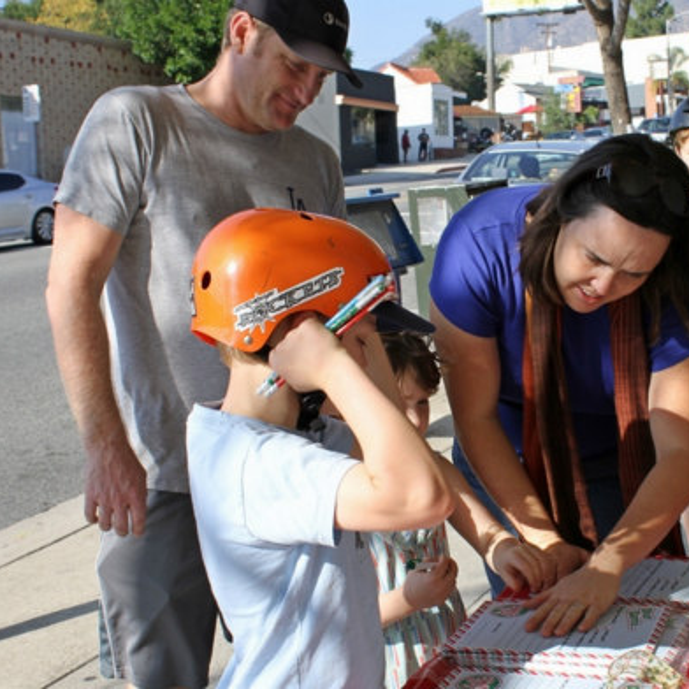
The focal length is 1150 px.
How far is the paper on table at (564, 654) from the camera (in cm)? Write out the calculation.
Edge pixels: (444, 647), (676, 650)
True size ≈ 39.1 cm
Size in the image = √((676 - 444)² + (650 - 647)²) = 232 px
Depth = focal length · true size / size in the image = 1150 · 39.1 / 232 = 193.8 cm
